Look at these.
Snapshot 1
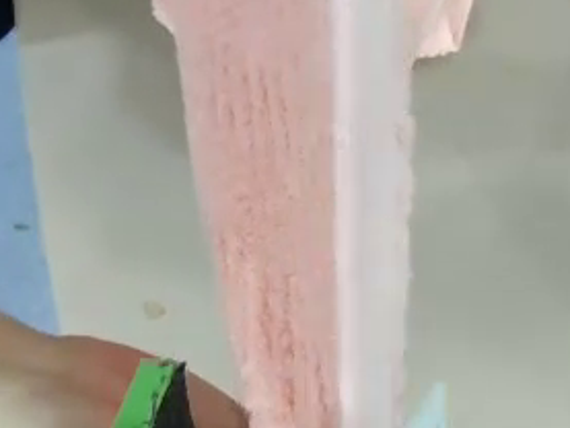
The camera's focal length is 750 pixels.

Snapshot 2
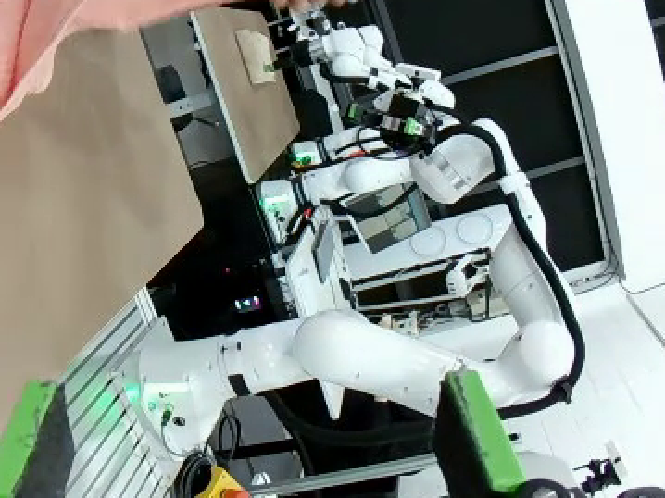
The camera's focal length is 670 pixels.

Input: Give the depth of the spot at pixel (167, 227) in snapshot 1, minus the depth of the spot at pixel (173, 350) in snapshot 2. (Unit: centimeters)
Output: -50.9 cm
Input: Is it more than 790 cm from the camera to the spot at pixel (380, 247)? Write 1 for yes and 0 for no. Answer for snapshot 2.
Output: 0
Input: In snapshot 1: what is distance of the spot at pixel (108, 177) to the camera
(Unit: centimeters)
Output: about 60.3 cm
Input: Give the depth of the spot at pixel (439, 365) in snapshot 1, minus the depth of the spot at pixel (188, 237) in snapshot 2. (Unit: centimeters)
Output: -53.9 cm
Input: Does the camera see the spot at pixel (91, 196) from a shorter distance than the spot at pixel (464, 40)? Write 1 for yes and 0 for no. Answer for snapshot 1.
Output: 0
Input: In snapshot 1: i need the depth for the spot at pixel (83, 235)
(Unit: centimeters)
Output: about 63.3 cm
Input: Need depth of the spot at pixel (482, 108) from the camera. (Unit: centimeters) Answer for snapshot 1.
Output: about 50.3 cm
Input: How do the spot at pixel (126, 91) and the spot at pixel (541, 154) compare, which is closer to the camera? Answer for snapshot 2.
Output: the spot at pixel (126, 91)
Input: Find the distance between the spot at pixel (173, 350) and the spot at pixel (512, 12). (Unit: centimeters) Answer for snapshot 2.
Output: about 364.1 cm
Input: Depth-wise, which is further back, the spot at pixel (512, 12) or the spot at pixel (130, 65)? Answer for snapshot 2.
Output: the spot at pixel (512, 12)
